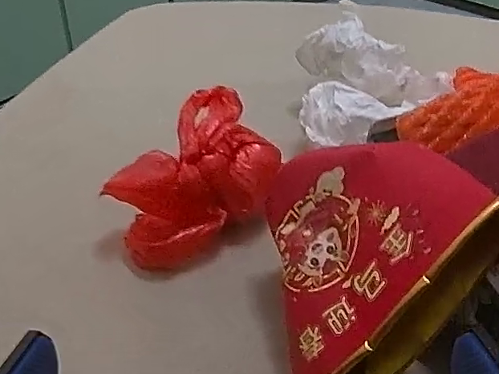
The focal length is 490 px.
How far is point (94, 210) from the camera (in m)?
0.257
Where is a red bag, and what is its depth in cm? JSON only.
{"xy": [225, 168], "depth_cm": 21.7}
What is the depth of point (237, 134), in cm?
22.6
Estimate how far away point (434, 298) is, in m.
0.139
